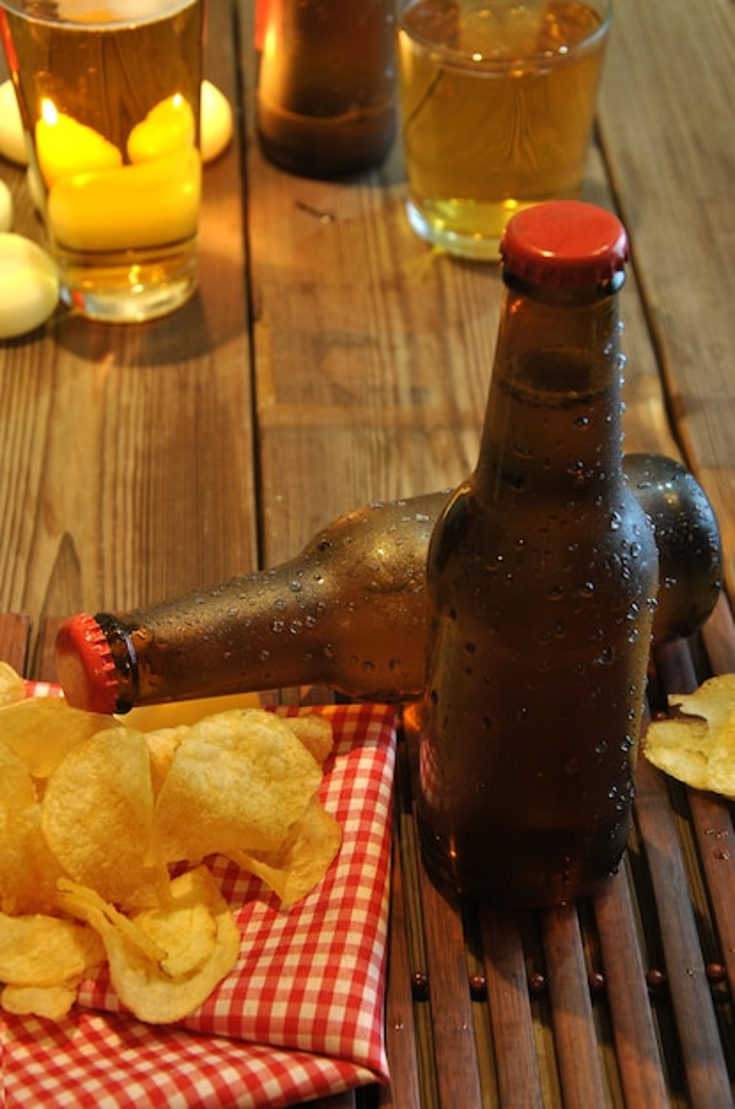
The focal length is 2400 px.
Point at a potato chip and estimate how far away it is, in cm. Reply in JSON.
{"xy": [183, 952], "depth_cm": 65.0}
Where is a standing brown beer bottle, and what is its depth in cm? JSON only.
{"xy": [542, 590], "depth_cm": 61.6}
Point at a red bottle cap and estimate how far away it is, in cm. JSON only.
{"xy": [564, 245], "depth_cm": 56.7}
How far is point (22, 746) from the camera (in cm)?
67.8
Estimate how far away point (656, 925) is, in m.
0.690
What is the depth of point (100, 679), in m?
0.682
